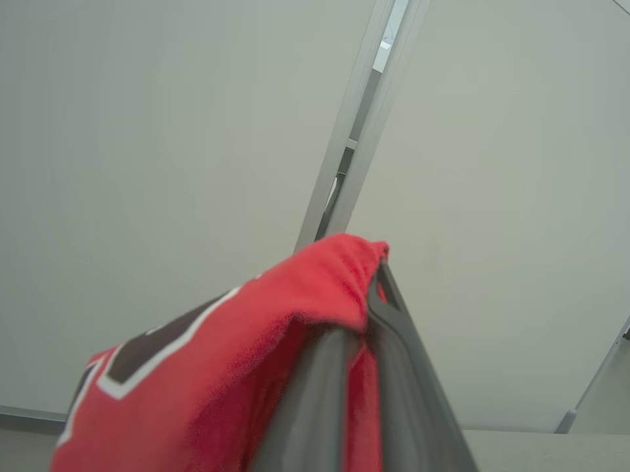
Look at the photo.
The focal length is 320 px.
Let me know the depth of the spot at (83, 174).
55.5 centimeters from the camera.
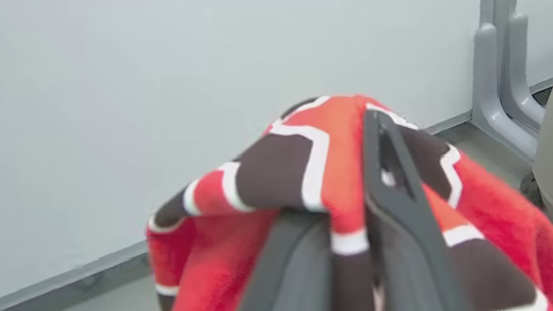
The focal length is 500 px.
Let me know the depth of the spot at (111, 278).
77.2 centimeters from the camera.
